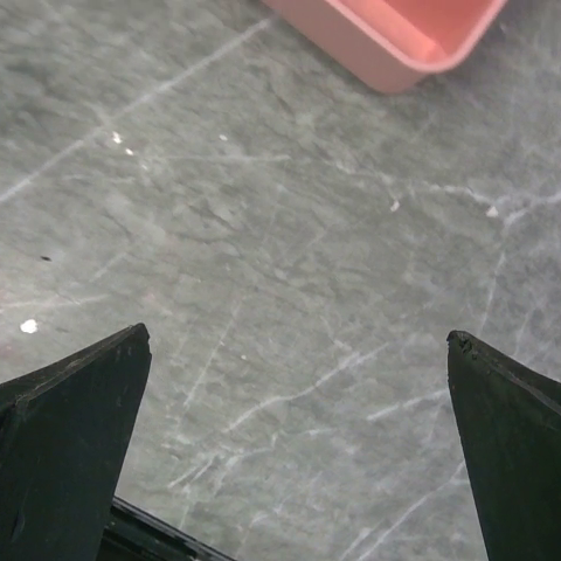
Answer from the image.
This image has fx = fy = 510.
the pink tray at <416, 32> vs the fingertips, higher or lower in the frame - higher
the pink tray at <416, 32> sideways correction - 7.7 cm to the right
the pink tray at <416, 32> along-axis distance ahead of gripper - 28.1 cm
